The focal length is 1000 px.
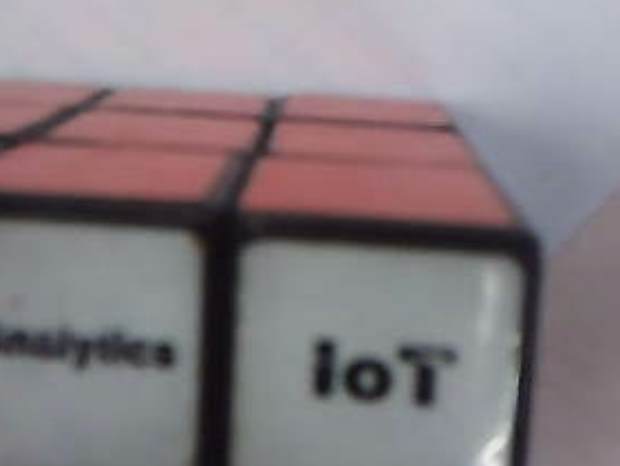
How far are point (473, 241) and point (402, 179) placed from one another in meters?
0.012

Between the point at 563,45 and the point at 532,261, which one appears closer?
the point at 532,261

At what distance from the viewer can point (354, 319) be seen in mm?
61

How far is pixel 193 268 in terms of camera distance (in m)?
0.060

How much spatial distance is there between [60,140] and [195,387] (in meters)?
0.027

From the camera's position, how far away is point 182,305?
0.201ft

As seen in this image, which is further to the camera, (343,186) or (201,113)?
(201,113)

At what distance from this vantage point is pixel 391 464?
6.3cm

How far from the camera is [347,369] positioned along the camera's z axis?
0.062 meters

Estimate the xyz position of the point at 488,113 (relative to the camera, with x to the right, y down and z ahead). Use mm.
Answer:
(20, -14, 116)

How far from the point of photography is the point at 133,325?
0.062m

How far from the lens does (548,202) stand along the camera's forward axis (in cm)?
11.8

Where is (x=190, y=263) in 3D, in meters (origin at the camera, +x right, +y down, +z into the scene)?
(-0.007, 0.002, 0.060)

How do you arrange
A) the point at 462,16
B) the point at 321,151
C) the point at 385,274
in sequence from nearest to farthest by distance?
the point at 385,274 → the point at 321,151 → the point at 462,16

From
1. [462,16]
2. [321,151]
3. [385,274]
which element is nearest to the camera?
[385,274]

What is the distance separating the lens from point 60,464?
0.209ft

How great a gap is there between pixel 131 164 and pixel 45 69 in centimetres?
5.4

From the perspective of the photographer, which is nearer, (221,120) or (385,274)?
(385,274)

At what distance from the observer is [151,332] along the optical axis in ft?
0.202

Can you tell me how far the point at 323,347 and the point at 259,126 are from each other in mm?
34

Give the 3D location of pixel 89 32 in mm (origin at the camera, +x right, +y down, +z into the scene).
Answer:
(-26, -24, 117)

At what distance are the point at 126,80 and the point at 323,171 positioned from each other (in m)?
0.053
